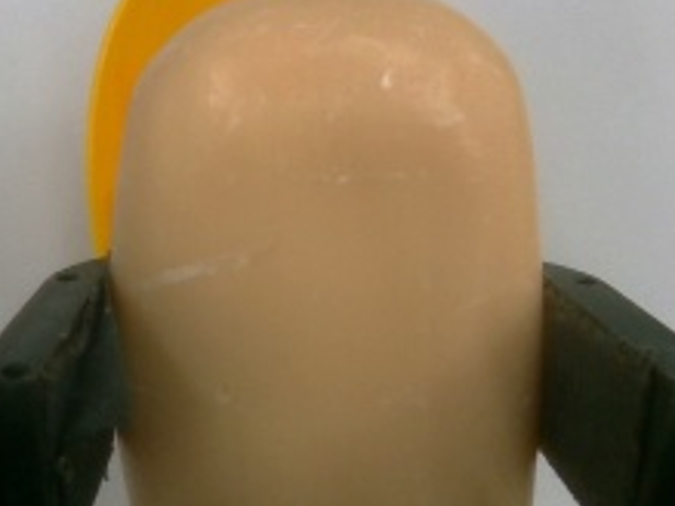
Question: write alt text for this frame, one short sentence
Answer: Close-up of a smooth, rounded beige object between two dark gripper jaws against a pale background.

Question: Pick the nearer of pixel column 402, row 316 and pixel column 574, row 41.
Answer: pixel column 402, row 316

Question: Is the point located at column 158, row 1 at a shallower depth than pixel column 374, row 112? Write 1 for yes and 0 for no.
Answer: 0

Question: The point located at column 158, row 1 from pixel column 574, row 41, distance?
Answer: ~12.1 centimetres

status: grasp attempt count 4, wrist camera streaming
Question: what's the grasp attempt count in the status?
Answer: 4 attempts

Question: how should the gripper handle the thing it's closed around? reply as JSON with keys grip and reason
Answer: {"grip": "gentle, even pressure from both sides", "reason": "the surface is smooth and shiny, so it may slip"}

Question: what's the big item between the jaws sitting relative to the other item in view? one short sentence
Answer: The smooth beige object is in front of a yellow-orange curved item, partly covering it.

